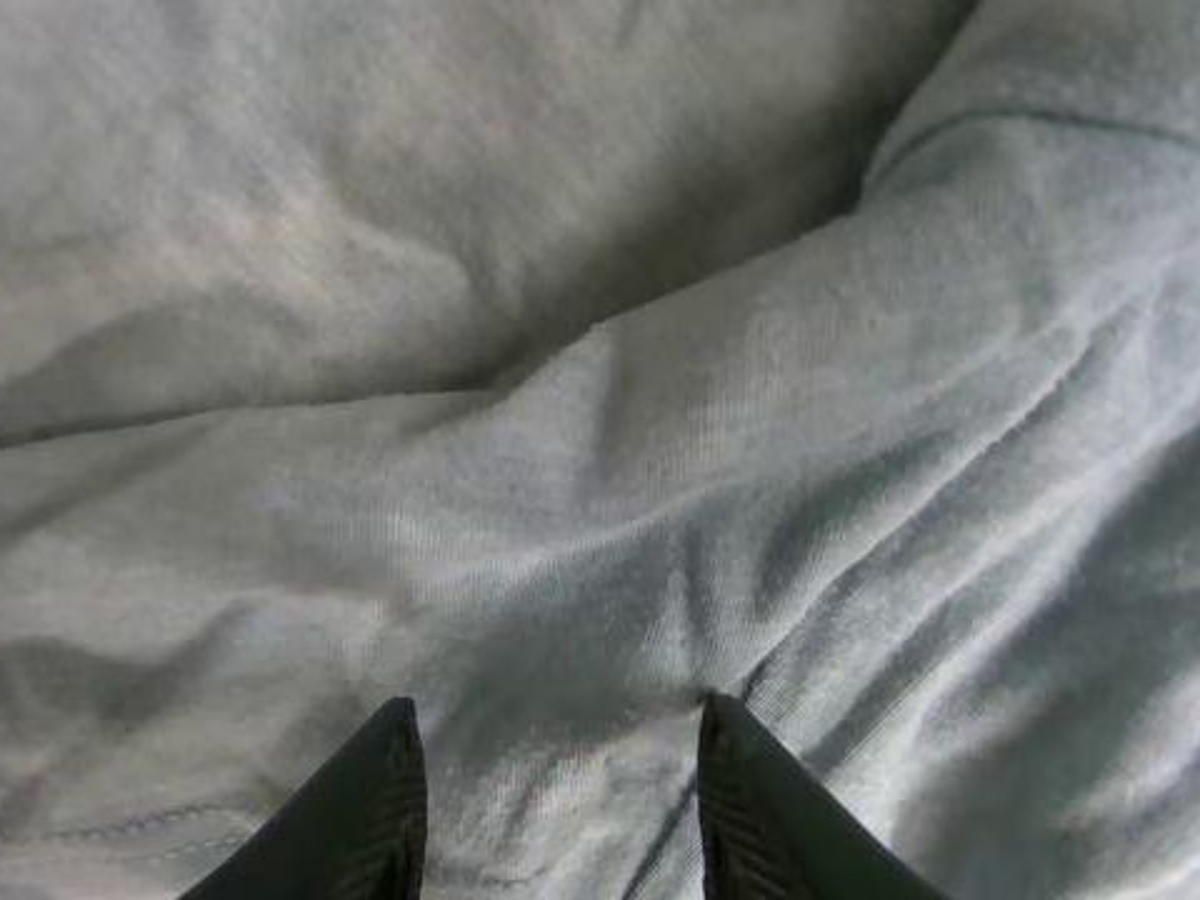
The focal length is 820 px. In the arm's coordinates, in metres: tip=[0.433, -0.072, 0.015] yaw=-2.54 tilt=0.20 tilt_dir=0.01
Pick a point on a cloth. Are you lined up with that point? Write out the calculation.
Cloth: at (361, 473)
Where the gripper would land: (560, 737)
Offset right in the image ≈ -0.019 m
Offset up in the image ≈ 0.034 m
Image right, in the arm's axes = (cos(yaw), sin(yaw)) = (cos(-2.54), sin(-2.54)) = (-0.824, -0.566)
Image up, in the arm's axes = (-sin(yaw), cos(yaw)) = (0.566, -0.824)
Move = offset right × image right + offset up × image up = -0.019 × (-0.824, -0.566) + 0.034 × (0.566, -0.824) = (0.035, -0.017) m
Target = tip + move = (0.433, -0.072) + (0.035, -0.017) = (0.468, -0.089) m
Length of the move = √(0.035² + (-0.017)²) = 0.039 m
Lined up (within 0.02 m)? 0.039 ≥ 0.02, so no
